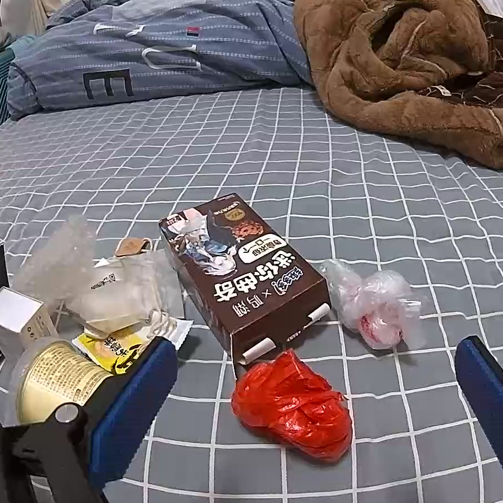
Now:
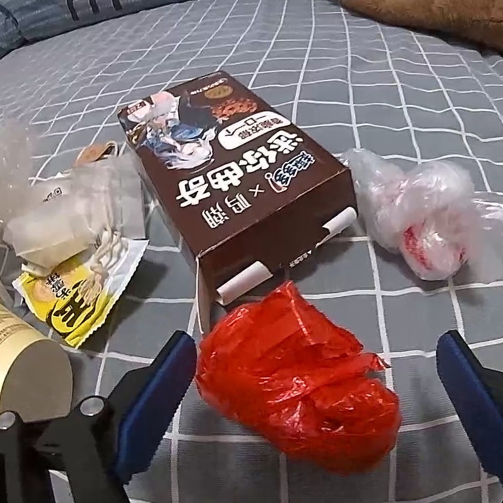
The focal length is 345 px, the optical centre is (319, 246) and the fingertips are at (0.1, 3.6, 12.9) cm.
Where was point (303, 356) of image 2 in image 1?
[297, 386]
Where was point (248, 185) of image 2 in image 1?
[261, 289]
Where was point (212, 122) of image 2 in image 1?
[233, 241]
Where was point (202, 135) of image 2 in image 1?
[227, 251]
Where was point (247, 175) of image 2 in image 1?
[259, 282]
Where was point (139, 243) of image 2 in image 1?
[184, 322]
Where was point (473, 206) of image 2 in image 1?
[400, 303]
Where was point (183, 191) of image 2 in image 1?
[218, 291]
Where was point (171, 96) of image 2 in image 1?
[200, 214]
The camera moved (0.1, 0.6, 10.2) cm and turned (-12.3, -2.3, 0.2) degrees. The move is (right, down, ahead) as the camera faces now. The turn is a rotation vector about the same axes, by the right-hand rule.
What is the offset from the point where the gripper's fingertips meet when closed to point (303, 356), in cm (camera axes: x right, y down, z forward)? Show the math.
Same point in image 1: (297, 386)
Lens distortion: too large to triangulate
Estimated depth ≈ 9.9 cm
Right of the camera ≈ -0.5 cm
Down from the camera ≈ 3.3 cm
Offset = (right, down, depth) − fingertips = (-0.5, 3.3, 9.9) − (0.1, 3.6, 12.9) = (-0.6, -0.3, -3.0) cm
Between the fingers? maybe
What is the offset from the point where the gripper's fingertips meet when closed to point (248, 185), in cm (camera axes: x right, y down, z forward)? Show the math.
Same point in image 1: (261, 289)
Lens distortion: small
Corrected for the turn = (261, 289) rotated by (12.3, 2.3, -0.2) degrees = (275, 215)
Shift in y = 215 − 185 = 30 px
Pixels from centre = 215 − 246 = -31 px
Depth = (focal length × move down − pixels from centre × move ahead) / shift = (345 × 0.6 − (-31) × 10.2) / 30 = (207 − (-316.2)) / 30 = 523.2 / 30 = 17.4 cm
Right of the camera ≈ -3.7 cm
Down from the camera ≈ -3.2 cm
Offset = (right, down, depth) − fingertips = (-3.7, -3.2, 17.4) − (0.1, 3.6, 12.9) = (-3.8, -6.8, 4.5) cm
Between the fingers? no
